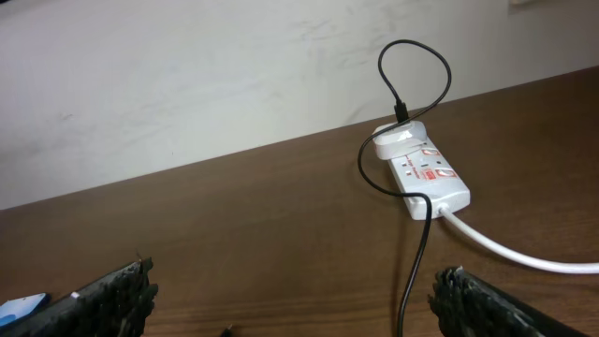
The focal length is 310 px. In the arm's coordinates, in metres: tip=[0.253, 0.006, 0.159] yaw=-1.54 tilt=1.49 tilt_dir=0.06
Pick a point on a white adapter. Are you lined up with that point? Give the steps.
White adapter: pixel (425, 174)
Where the gripper would land, going straight down: below the image
Error right in the image ≈ 0.115 m
Error up in the image ≈ 0.250 m
Image right, in the arm's axes = (cos(yaw), sin(yaw)) = (cos(-1.54), sin(-1.54)) = (0.031, -1.000)
Image up, in the arm's axes = (-sin(yaw), cos(yaw)) = (1.000, 0.031)
Move = error right × image right + error up × image up = 0.115 × (0.031, -1.000) + 0.250 × (1.000, 0.031) = (0.254, -0.107) m
Target = tip + move = (0.253, 0.006) + (0.254, -0.107) = (0.507, -0.101) m
Length of the move = √(0.254² + (-0.107)²) = 0.276 m
Lined up (within 0.02 m)? 0.276 ≥ 0.02, so no
